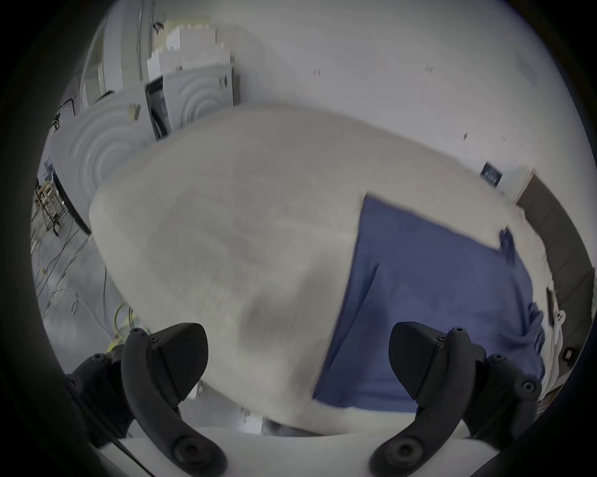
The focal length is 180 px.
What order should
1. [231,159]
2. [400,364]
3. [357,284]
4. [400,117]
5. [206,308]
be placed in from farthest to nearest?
[400,117] > [231,159] > [357,284] > [206,308] > [400,364]

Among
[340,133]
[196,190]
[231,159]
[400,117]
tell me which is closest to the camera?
[196,190]

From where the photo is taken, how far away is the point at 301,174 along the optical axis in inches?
14.31

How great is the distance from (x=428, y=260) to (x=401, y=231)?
7.1 centimetres

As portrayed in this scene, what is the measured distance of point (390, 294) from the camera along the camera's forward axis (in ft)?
0.686

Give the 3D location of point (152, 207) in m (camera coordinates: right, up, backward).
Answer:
(-0.312, 0.066, -0.285)

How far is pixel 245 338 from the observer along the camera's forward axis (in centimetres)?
17.0

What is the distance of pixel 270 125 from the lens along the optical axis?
582mm

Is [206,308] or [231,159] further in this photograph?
[231,159]

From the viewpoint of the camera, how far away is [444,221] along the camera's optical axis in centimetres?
31.5

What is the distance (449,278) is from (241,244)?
34.7 centimetres

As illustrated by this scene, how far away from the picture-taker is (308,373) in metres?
0.152

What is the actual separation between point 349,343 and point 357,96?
1.181 meters

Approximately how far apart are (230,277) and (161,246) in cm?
14.4

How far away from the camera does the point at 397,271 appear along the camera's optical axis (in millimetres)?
232

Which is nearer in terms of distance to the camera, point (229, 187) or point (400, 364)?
point (400, 364)

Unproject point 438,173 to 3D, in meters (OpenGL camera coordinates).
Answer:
(0.506, 0.238, -0.480)

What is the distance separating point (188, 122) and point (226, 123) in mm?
429

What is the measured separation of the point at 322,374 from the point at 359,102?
1215 mm

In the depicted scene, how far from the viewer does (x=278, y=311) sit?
0.192m

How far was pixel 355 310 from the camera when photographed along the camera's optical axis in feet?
0.647

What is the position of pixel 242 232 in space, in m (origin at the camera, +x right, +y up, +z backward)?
(-0.086, 0.011, -0.259)

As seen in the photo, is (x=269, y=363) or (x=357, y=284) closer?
(x=269, y=363)
